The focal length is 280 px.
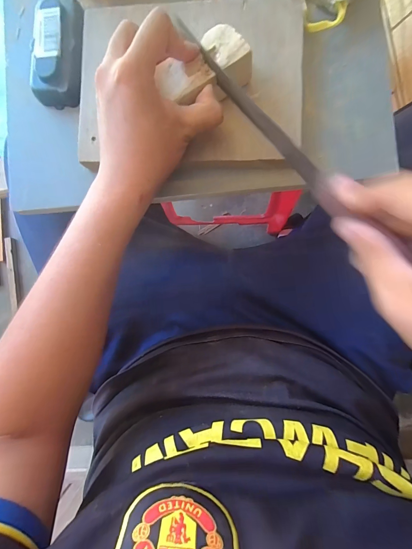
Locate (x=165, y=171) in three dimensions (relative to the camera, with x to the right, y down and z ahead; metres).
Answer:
(-0.035, -0.089, 0.234)

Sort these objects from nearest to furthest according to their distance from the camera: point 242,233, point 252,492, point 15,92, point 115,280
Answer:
point 252,492, point 115,280, point 15,92, point 242,233

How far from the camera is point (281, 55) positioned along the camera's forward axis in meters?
0.26

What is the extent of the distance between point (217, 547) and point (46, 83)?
400 millimetres

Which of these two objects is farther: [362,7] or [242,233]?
[242,233]

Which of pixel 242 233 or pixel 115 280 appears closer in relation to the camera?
pixel 115 280

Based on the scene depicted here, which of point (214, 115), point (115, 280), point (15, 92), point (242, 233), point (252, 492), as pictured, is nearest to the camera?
point (252, 492)

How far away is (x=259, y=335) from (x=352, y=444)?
12.8cm

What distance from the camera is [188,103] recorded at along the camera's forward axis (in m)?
0.23

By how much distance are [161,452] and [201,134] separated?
0.28 m

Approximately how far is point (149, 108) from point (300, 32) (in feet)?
0.58

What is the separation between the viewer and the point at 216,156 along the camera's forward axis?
26.2cm

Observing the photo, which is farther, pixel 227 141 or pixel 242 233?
pixel 242 233

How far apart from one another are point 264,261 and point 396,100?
0.41 metres

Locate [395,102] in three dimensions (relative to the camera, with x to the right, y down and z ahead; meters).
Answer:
(0.330, -0.301, 0.481)

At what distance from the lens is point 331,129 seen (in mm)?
275

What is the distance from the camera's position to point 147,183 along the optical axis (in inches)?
8.93

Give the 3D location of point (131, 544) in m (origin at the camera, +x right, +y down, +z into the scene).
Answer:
(-0.039, 0.140, 0.145)

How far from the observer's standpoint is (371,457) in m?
0.23

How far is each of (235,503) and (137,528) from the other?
6.1cm

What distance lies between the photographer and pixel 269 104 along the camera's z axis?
26.0 cm

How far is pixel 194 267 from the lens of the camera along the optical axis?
1.140 ft

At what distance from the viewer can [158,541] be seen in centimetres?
14.5
